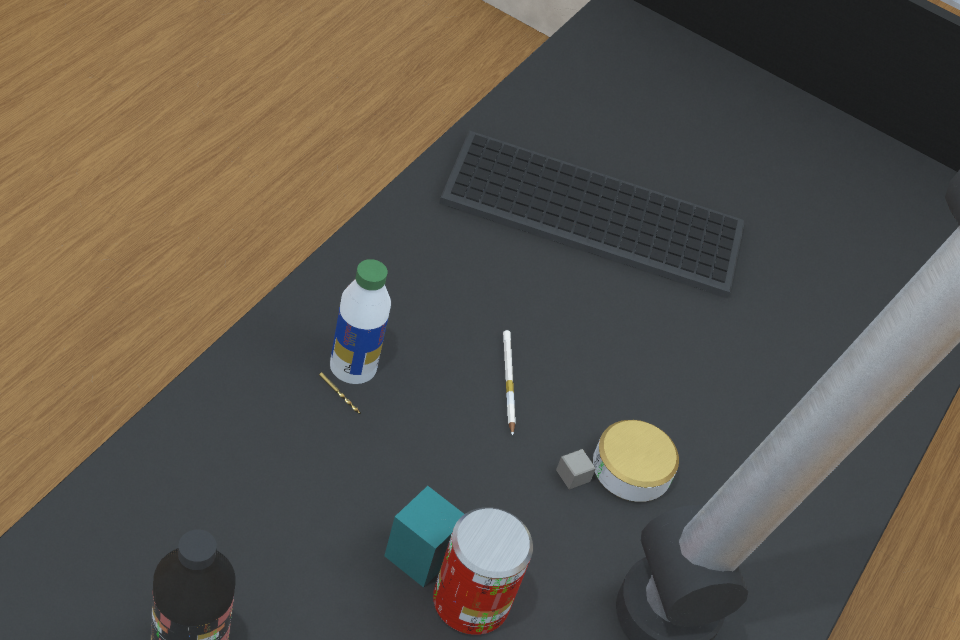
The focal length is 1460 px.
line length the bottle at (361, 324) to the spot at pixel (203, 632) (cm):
37
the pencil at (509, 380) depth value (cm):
156
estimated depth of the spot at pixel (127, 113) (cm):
304
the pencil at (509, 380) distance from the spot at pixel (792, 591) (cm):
36
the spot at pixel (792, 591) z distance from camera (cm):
146
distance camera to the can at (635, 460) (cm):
149
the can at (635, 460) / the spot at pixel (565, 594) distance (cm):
16
